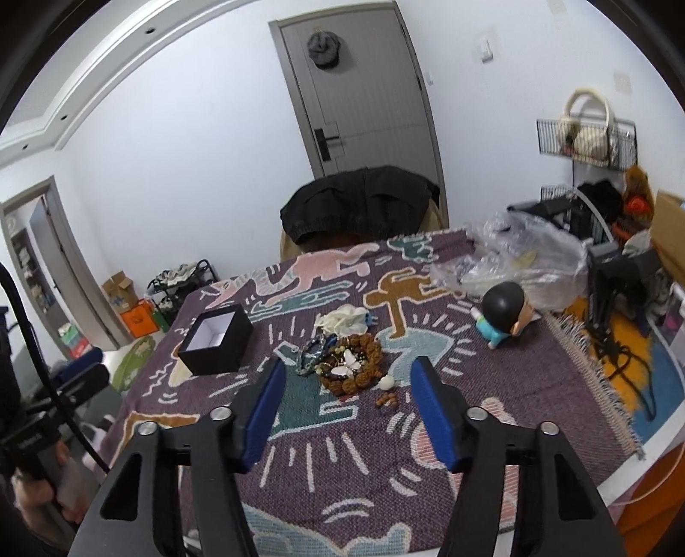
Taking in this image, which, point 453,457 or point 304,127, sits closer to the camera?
point 453,457

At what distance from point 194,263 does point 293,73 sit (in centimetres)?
163.4

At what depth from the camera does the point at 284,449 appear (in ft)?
0.869

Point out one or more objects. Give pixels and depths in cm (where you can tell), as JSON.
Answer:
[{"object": "cream cloth", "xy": [346, 319], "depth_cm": 39.5}, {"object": "doll", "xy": [505, 315], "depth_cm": 26.5}, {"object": "black box", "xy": [218, 342]}, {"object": "crumpled clear plastic bag", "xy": [526, 253]}]

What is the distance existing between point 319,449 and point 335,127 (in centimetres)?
175.7

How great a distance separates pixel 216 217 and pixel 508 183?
187.8cm

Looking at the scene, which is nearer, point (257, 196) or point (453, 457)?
point (453, 457)

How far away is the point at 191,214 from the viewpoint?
5.617 feet

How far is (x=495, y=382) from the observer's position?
26.4 centimetres

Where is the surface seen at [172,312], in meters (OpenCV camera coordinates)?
(-1.551, 0.154, 1.984)

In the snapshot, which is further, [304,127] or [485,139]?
[304,127]

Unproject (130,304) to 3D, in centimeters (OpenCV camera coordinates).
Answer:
(-216.1, 9.6, 198.3)

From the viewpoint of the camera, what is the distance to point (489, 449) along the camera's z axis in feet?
0.189

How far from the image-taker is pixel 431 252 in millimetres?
552

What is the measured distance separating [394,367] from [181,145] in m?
2.043

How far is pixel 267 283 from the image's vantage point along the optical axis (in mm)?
634

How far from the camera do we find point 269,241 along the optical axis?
190.2cm

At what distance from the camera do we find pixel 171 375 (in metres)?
0.422
